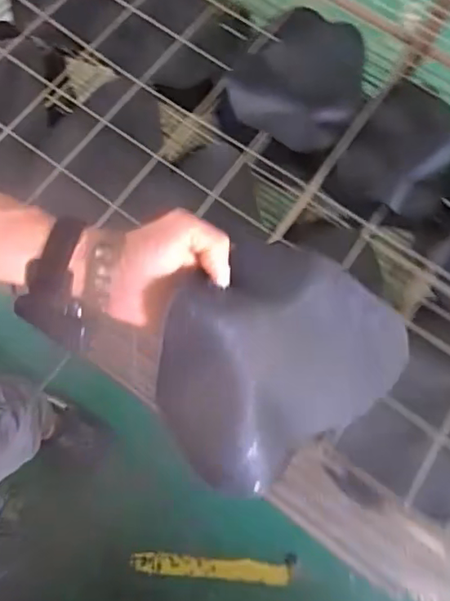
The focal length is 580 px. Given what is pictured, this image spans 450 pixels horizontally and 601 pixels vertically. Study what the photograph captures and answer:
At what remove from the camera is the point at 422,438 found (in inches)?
28.82

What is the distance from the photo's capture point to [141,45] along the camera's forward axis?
88.3cm

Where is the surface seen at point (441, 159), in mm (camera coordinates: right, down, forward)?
(317, -211, 873)

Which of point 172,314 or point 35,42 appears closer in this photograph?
point 172,314

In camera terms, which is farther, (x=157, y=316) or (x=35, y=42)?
(x=35, y=42)

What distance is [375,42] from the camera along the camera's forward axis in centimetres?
105.7

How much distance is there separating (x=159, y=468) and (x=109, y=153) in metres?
0.90

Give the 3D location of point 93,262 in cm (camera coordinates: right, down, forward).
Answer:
(-9.8, -2.8, 41.7)

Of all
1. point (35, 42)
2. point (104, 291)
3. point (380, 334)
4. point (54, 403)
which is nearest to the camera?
point (104, 291)

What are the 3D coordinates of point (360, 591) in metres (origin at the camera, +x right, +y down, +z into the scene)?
(0.285, 0.622, 1.373)

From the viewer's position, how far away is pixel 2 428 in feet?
2.07

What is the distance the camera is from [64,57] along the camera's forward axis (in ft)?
3.06

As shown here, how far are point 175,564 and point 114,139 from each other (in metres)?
1.01

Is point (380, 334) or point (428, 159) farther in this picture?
point (428, 159)

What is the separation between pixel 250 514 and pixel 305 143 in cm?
93.2

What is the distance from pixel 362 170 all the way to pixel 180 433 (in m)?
0.52

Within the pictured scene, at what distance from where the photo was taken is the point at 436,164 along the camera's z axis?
2.838 ft

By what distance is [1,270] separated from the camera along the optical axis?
1.364 ft

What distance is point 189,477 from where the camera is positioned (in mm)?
1462

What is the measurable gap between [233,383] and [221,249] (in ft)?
0.33

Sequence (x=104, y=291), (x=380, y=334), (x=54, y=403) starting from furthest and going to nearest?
(x=54, y=403) > (x=380, y=334) > (x=104, y=291)

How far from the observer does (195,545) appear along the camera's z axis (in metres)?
1.42

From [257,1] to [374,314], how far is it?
2.825ft
